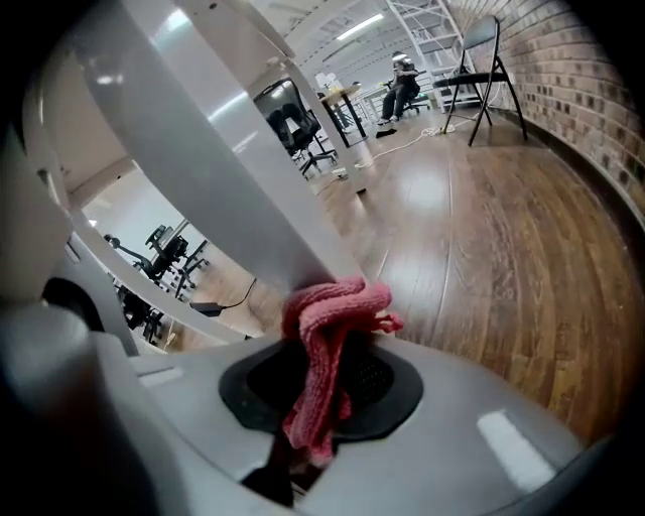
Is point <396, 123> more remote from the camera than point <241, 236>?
yep
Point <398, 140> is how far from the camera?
about 1133 millimeters
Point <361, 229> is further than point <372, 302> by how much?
about 496 millimeters
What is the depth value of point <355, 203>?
about 726 millimeters
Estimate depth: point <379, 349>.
about 69 millimeters
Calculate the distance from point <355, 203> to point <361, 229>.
about 220 millimeters
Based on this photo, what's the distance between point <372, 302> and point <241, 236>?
about 80 millimeters
